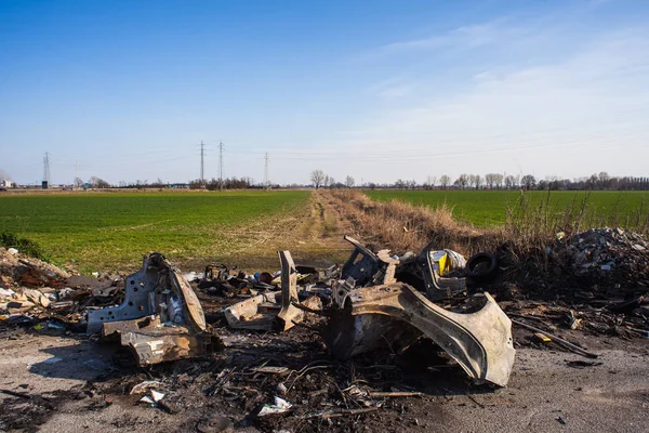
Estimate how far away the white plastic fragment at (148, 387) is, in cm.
505.1
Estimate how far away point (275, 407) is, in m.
4.496
